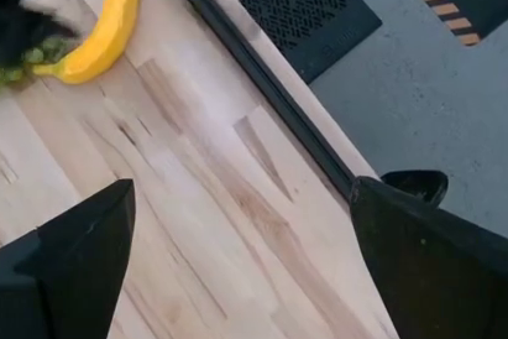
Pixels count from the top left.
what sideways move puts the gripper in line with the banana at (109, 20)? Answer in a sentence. That's 11.3 cm to the left.
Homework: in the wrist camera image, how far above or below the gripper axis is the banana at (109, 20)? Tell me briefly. About 1.1 cm up.
